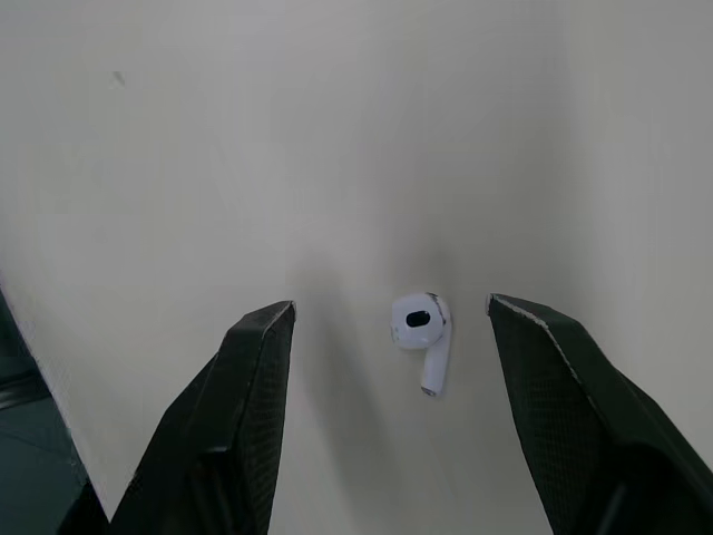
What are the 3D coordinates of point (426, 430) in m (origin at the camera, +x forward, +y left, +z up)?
(0.144, -0.023, -0.053)

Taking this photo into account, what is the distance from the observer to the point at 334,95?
0.12m

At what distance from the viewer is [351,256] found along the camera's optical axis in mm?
134

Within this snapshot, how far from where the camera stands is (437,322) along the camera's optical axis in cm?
13.3

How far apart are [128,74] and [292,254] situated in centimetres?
7.2

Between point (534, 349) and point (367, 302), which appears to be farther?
point (367, 302)

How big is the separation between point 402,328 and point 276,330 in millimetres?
60

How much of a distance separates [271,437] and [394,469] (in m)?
0.09

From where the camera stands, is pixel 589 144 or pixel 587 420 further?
pixel 589 144

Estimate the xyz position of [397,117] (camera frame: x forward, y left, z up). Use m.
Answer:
(0.123, -0.011, 0.043)

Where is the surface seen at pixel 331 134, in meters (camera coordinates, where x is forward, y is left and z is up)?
(0.125, 0.008, 0.039)

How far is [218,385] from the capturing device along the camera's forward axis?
66mm

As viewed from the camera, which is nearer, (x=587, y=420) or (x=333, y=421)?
(x=587, y=420)

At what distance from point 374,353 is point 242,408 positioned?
8.1cm

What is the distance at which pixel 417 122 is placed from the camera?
0.12m

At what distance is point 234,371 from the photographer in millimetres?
68

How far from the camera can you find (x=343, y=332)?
140mm

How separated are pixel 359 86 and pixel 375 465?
0.12 metres

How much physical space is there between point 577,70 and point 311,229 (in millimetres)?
87

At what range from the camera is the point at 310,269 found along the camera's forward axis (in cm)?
13.6

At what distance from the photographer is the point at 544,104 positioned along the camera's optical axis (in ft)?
0.40
